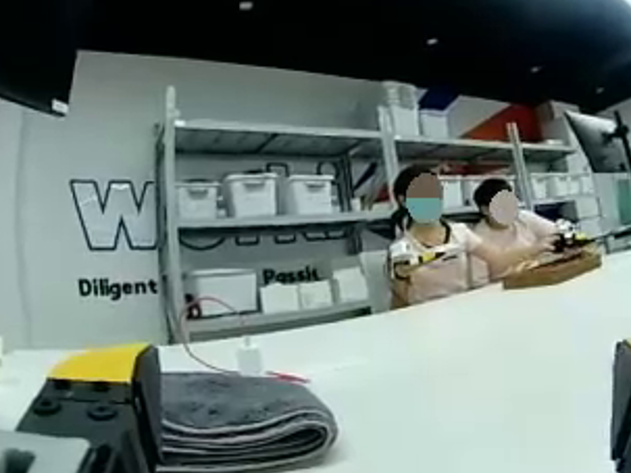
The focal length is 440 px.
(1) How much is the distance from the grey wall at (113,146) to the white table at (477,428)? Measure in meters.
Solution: Roughly 2.894 m in a straight line.
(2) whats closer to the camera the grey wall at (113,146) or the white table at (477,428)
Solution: The white table sits closer.
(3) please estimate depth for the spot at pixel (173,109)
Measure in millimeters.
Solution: Depth: 2312 mm.
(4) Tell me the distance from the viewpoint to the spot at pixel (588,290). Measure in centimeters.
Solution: I'd estimate 94.9 cm.
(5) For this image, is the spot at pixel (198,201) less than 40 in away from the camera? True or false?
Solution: false
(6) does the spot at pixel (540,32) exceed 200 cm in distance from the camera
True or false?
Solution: true
